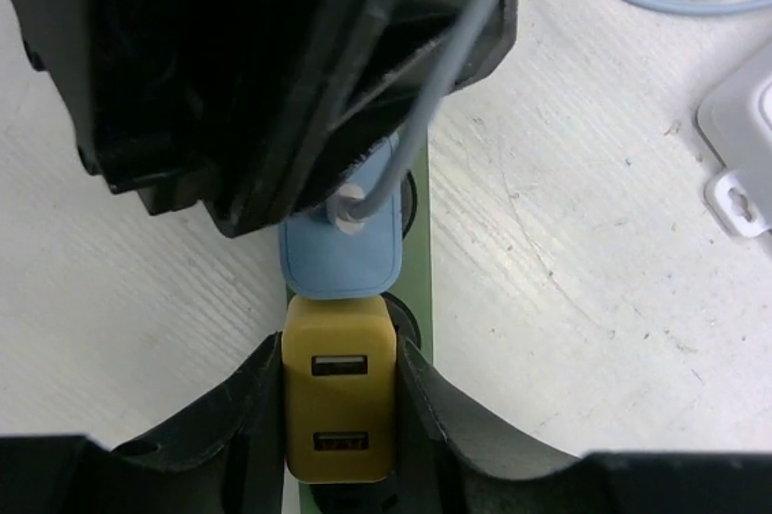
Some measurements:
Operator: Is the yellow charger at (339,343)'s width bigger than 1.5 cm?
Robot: yes
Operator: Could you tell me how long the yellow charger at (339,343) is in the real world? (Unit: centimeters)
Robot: About 4 cm, I think.
